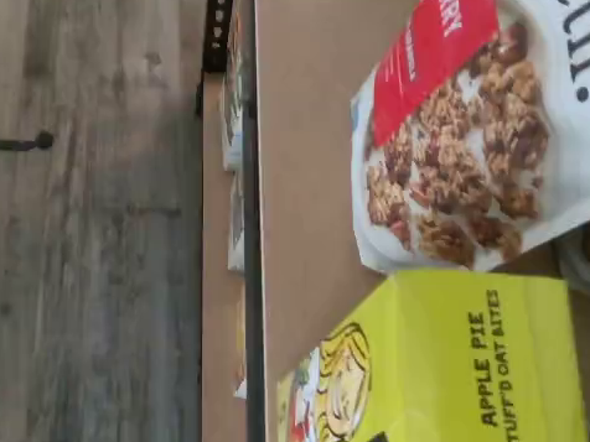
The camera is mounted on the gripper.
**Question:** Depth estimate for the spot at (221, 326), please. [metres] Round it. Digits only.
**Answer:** 1.01

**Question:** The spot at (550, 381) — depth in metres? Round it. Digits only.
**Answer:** 0.19

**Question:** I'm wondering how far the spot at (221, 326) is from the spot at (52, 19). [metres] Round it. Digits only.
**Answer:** 0.63

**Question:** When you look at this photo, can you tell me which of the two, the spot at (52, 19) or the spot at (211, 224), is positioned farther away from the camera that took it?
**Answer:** spot at (52, 19)

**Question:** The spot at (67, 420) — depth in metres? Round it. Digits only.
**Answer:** 1.00

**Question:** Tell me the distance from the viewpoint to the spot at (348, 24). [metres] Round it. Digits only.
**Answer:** 0.42

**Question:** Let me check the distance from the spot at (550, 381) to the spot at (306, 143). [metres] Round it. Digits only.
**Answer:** 0.22

